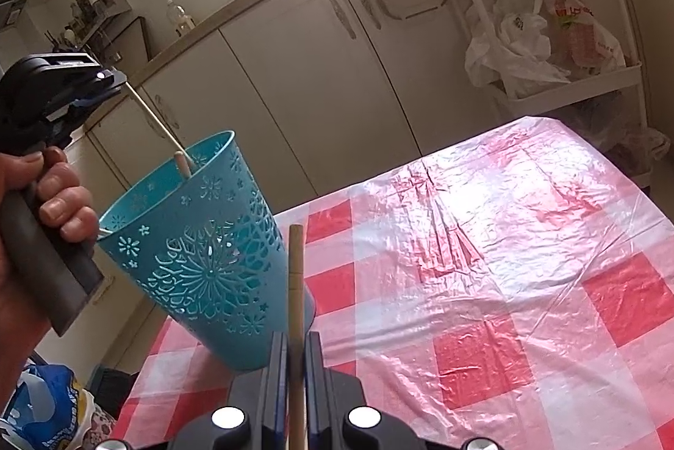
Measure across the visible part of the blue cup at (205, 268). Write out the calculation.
Real size ≈ 10.6 cm
Opposite edges: (162, 309), (269, 209)
Size in the image = √((269 − 162)² + (309 − 209)²) = 146 px
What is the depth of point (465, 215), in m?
0.308
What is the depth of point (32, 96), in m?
0.164
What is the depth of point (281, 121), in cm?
109.7
